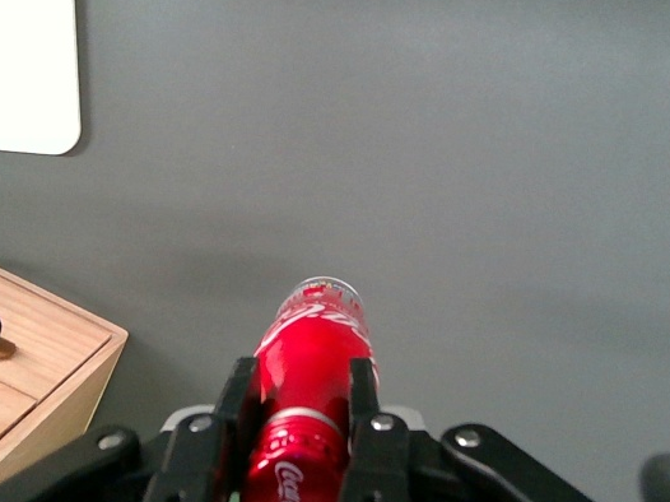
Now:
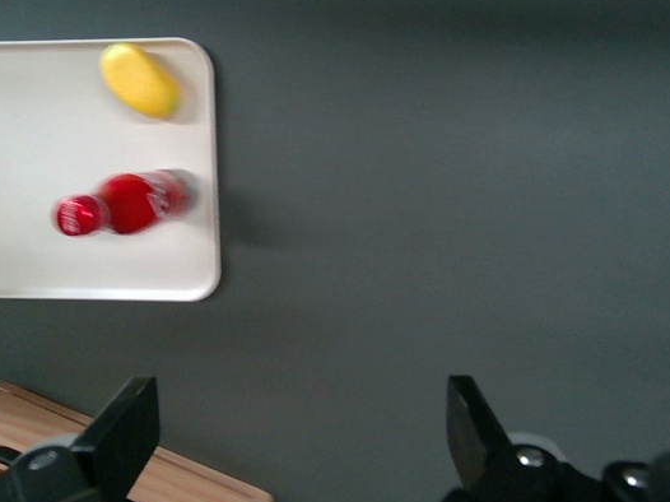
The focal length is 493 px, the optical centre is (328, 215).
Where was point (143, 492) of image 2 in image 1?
[3, 310]
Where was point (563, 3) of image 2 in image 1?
out of view
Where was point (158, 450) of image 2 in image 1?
[28, 284]
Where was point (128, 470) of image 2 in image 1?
on the gripper
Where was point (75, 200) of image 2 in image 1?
out of view
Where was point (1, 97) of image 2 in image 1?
out of view
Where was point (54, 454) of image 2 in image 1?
on the gripper
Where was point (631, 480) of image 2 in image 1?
on the gripper
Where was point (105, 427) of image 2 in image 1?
on the gripper
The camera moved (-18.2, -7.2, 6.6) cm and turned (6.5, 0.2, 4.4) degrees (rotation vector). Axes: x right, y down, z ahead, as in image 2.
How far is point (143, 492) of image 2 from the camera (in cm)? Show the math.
Match in image 1: (3, 310)
Lens distortion: small
Corrected for the turn = (3, 310) rotated by (-6.5, -0.2, -4.4) degrees = (1, 396)
Shift in x = 1 - 143 = -142 px
Pixels from centre = 1 - 328 = -327 px
Depth = (focal length * move right - pixels from centre * move ahead) / shift = (493 * (-18.2) - (-327) * 6.6) / (-142) = (-8972.6 - (-2158.2)) / (-142) = -6814.4 / (-142) = 48.0 cm
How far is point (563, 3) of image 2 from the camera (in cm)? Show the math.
Match in image 1: out of view, so can't triangulate
Depth by eye: about 46.5 cm
